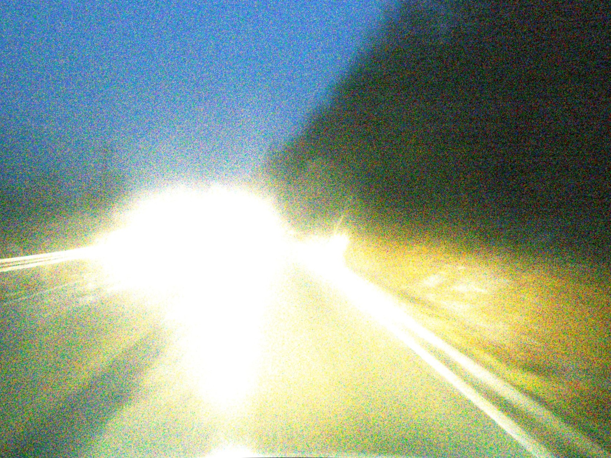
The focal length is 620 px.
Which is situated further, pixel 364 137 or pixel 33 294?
pixel 364 137

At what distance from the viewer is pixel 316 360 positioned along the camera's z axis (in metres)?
7.10

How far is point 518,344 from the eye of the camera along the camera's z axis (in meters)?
7.74

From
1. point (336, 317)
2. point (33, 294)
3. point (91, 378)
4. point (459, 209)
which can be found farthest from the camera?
point (459, 209)

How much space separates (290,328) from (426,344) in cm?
213

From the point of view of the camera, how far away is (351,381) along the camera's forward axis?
6.12m

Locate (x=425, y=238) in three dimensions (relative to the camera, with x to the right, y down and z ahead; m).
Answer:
(3.85, 0.28, 19.93)

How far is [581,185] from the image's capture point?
13.0m

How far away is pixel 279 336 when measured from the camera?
28.1 feet

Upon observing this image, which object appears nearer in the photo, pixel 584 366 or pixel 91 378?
pixel 91 378

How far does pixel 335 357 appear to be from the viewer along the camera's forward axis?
7.29 metres

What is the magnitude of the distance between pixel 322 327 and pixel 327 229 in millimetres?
16846

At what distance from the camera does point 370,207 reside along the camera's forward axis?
1698 inches

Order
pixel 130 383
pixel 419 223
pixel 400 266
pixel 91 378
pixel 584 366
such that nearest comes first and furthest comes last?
pixel 130 383 < pixel 91 378 < pixel 584 366 < pixel 400 266 < pixel 419 223

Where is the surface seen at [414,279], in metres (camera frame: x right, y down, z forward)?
(2.76, 1.21, 15.64)

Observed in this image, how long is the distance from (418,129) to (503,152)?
8690 mm

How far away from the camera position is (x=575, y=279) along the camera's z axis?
8.97 metres

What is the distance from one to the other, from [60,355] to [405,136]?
23.0 metres

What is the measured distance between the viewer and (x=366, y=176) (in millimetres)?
42646

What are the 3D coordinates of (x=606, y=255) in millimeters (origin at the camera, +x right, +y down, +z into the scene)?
(4325, 360, 8976)

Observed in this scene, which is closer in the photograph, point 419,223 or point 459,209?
point 459,209

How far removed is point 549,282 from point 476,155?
45.4 ft

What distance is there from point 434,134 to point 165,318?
17.0m
